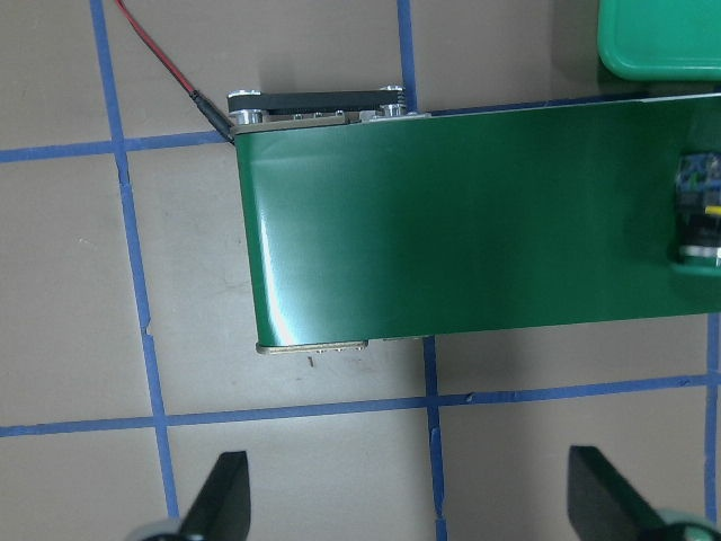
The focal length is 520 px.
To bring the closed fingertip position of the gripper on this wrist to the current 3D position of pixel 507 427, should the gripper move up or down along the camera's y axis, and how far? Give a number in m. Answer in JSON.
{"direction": "down", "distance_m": 0.078}

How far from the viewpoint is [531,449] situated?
1.505ft

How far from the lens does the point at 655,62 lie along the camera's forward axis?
0.394 metres

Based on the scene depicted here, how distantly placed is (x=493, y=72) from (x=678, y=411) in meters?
0.328

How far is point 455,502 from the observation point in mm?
468

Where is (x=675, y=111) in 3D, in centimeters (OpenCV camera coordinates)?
(20.8, -10.8, 34.7)

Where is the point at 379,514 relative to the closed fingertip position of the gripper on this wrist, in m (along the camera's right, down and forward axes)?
(0.002, 0.161, 0.311)

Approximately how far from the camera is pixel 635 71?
38.3cm

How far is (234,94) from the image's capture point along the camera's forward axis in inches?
13.74

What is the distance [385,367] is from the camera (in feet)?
1.474

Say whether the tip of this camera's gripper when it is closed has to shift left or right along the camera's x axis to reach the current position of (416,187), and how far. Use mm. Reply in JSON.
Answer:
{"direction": "right", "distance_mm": 23}

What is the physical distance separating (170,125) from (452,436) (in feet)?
1.158

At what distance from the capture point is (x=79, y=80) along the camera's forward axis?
1.365 feet

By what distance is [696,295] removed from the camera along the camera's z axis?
0.364 meters

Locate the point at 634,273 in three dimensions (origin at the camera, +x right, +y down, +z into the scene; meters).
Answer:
(0.188, 0.001, 0.362)

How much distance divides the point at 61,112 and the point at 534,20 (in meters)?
0.382

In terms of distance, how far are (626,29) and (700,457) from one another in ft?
1.199

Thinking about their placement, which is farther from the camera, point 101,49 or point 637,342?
point 637,342

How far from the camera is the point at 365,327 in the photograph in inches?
14.50

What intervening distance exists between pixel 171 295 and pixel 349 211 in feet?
0.609

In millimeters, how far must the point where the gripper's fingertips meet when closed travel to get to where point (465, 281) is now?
218

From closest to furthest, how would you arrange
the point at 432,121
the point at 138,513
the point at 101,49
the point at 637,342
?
1. the point at 432,121
2. the point at 101,49
3. the point at 637,342
4. the point at 138,513

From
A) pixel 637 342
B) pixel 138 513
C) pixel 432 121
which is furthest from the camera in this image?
pixel 138 513

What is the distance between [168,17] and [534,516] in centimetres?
52.2

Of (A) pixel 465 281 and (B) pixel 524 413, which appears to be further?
(B) pixel 524 413

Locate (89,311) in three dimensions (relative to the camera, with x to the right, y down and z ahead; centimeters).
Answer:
(-23.4, 3.3, 44.7)

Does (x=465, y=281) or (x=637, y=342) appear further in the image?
(x=637, y=342)
